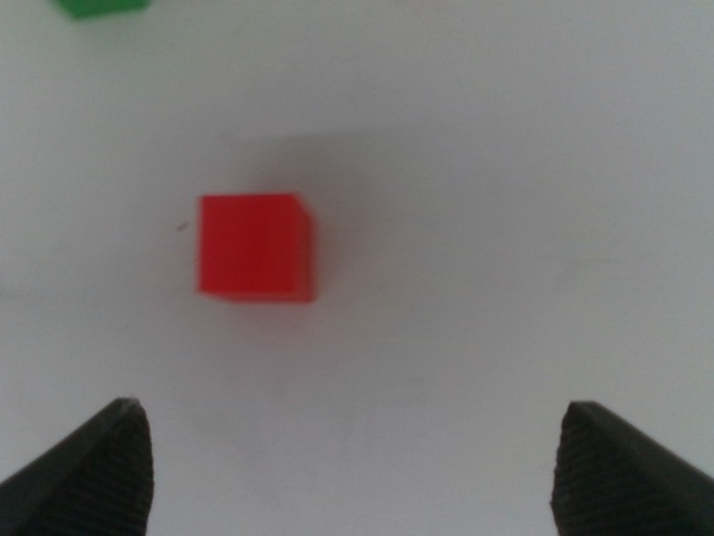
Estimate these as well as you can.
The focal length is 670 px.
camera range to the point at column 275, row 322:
363 mm
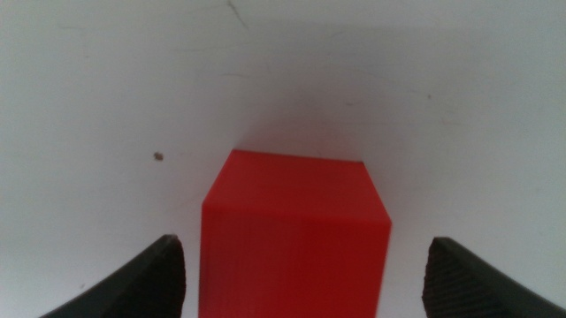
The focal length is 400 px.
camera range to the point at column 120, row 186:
157 mm
